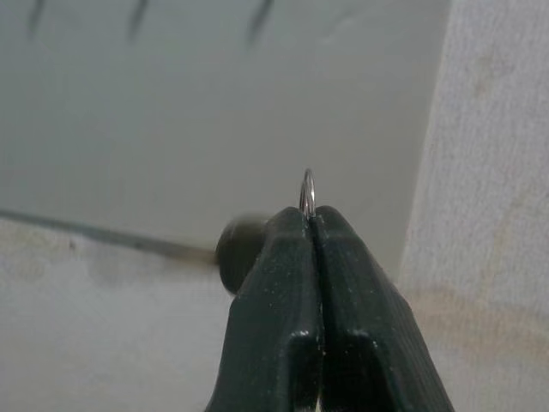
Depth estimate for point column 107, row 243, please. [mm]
Depth: 187 mm.

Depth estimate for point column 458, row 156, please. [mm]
Depth: 135 mm.

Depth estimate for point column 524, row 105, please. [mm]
Depth: 126 mm.

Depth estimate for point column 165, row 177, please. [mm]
Depth: 163 mm.

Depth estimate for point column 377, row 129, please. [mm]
Depth: 137 mm.

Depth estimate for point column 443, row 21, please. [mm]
Depth: 123 mm.

